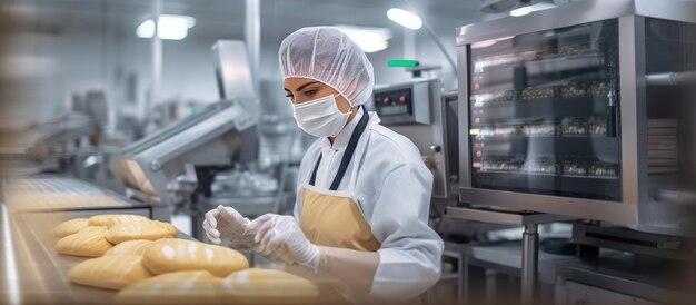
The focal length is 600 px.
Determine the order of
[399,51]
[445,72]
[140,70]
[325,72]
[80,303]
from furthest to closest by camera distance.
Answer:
[140,70]
[445,72]
[399,51]
[325,72]
[80,303]

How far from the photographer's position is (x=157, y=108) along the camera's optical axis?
4.76 m

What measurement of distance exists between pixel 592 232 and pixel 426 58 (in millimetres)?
937

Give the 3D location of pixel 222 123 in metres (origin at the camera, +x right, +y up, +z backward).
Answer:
(-0.49, 0.12, -2.36)

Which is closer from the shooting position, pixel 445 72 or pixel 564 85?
pixel 564 85

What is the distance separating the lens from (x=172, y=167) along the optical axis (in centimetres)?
223

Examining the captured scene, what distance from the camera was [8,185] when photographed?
1.19 metres

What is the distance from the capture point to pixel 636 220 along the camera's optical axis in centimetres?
145

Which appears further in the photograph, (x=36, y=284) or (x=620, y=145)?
(x=620, y=145)

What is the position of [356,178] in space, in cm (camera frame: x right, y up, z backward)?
(2, -5, -126)

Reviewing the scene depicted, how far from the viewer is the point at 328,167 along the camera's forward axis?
4.39 feet

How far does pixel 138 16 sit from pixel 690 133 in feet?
7.33

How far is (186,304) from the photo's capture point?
710mm

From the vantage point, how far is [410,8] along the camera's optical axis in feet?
5.53

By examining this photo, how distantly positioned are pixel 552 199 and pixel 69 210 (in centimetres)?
129

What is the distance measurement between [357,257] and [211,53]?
2.03 m

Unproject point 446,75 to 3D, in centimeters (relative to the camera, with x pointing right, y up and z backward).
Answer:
(35, 27, -214)

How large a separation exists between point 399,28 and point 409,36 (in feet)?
1.24

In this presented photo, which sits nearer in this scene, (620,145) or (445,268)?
(620,145)

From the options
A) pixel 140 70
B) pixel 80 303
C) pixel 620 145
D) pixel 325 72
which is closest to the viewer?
pixel 80 303

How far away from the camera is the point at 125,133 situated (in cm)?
437

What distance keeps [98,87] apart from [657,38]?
5.61 feet

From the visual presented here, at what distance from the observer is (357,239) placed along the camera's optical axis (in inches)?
48.9
